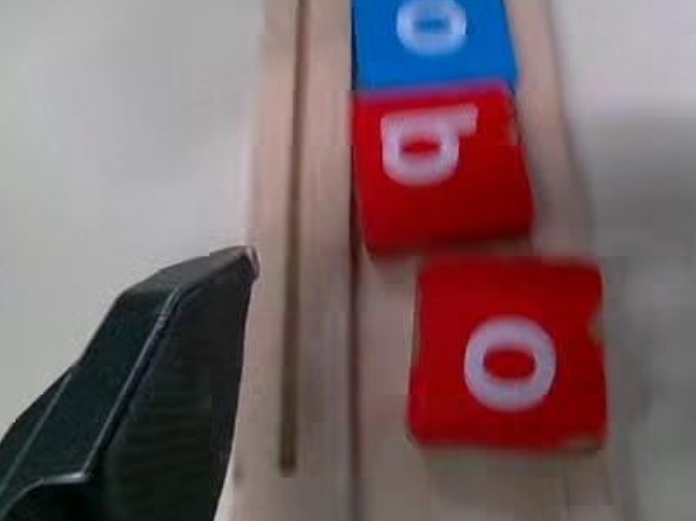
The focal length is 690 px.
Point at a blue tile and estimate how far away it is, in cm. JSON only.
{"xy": [428, 28], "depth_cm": 13.8}
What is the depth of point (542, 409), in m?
0.104
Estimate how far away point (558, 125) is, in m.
0.137
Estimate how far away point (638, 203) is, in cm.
13.3
